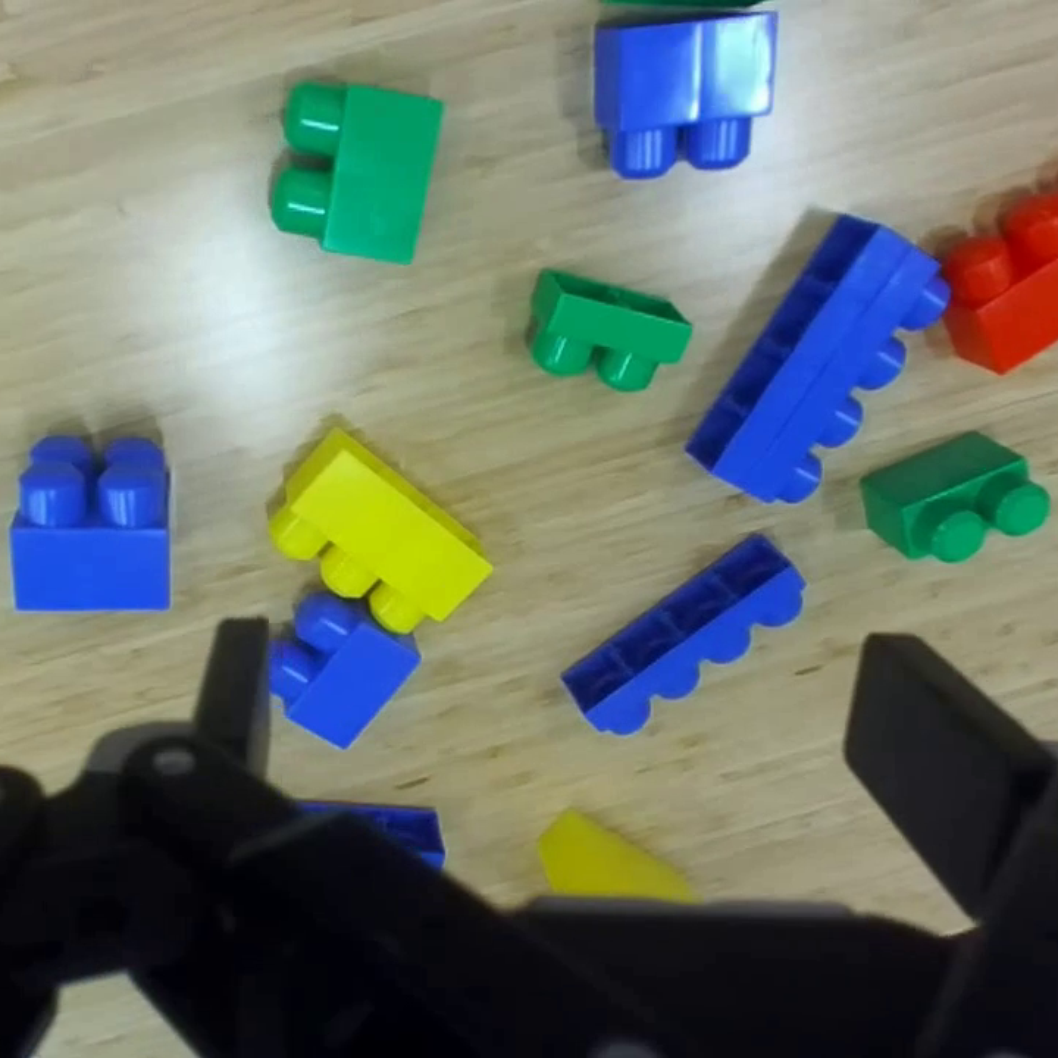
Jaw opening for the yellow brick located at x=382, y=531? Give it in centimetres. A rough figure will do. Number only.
6

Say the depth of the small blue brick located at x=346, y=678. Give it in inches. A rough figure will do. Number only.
21

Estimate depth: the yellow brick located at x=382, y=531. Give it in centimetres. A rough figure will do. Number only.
49

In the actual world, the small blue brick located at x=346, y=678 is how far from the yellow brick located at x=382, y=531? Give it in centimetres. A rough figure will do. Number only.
8

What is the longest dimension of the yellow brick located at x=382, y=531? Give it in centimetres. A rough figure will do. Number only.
10

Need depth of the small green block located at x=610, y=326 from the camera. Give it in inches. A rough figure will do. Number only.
18

